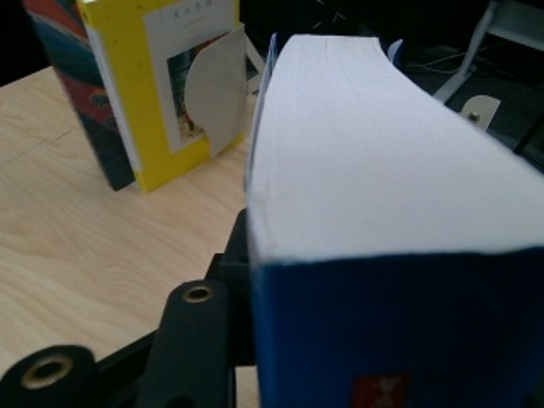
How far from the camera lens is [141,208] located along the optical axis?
16.79 inches

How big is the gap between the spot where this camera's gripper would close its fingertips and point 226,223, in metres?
0.31

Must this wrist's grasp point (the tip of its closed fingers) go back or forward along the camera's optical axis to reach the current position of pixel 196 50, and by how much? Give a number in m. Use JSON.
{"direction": "forward", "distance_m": 0.248}

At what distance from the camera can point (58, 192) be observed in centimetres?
43.9

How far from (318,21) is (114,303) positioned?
1.69 metres

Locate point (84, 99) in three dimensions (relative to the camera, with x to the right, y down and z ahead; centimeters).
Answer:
(-17.3, -9.7, 35.2)

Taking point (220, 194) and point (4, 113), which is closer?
point (220, 194)

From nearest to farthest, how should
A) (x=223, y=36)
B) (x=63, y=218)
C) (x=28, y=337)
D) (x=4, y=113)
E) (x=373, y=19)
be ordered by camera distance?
1. (x=28, y=337)
2. (x=223, y=36)
3. (x=63, y=218)
4. (x=4, y=113)
5. (x=373, y=19)

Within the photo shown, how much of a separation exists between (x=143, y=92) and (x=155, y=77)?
18 millimetres

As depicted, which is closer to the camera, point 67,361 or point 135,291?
point 67,361

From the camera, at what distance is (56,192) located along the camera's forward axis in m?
0.44

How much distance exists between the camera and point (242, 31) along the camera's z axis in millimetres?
389

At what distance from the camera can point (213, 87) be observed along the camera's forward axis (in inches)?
15.91

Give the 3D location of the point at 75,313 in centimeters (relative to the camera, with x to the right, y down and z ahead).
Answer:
(-17.9, 10.0, 34.8)

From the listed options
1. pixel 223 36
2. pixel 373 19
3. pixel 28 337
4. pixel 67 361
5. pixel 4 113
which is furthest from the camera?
pixel 373 19

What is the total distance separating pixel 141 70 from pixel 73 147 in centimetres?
21.7

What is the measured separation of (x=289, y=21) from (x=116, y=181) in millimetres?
1460

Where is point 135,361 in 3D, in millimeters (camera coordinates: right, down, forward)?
(-27, 31, 75)

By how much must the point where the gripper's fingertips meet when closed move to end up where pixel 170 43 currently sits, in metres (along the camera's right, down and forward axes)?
(-0.105, -0.149, 0.222)

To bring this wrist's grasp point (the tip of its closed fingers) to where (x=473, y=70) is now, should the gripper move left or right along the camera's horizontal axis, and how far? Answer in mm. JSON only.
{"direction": "right", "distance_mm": 1014}

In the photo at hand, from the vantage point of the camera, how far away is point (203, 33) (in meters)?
0.35

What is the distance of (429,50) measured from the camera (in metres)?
1.89

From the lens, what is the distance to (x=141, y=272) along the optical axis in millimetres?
375

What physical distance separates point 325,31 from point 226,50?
5.178 ft

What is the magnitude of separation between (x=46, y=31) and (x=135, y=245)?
206 mm

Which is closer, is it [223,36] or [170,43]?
[170,43]

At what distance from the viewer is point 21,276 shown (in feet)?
1.22
